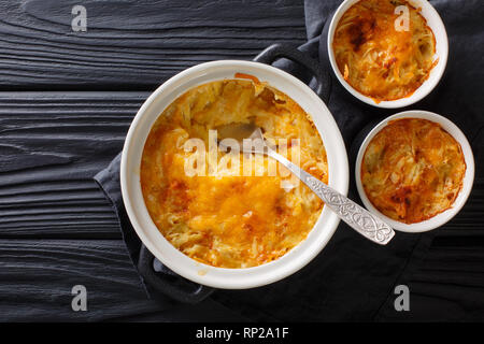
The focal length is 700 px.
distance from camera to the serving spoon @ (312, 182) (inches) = 23.5
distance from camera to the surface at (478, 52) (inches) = 26.2
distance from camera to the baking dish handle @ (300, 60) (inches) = 24.5
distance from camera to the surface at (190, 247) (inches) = 24.0
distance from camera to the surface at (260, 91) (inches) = 24.2
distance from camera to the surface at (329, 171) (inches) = 23.9
